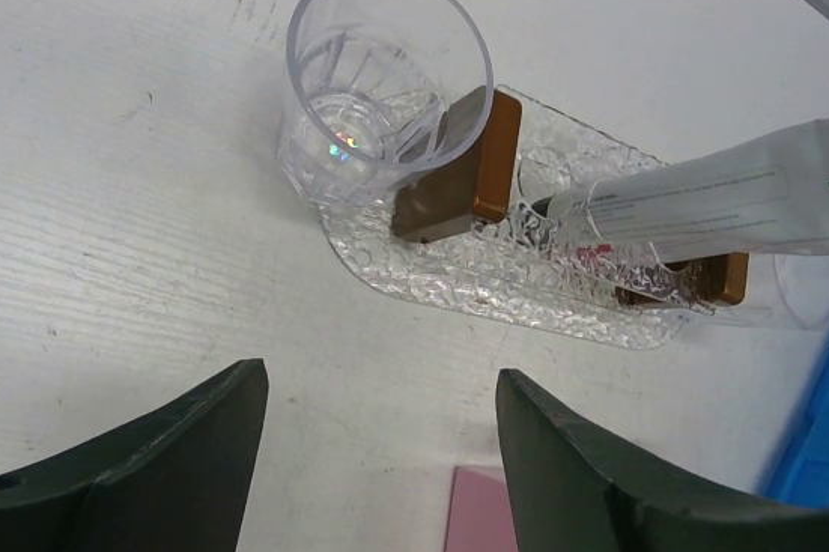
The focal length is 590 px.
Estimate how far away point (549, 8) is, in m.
0.387
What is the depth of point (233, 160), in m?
0.289
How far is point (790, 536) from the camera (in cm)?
4.1
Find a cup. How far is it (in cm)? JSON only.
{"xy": [387, 56], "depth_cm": 27.9}
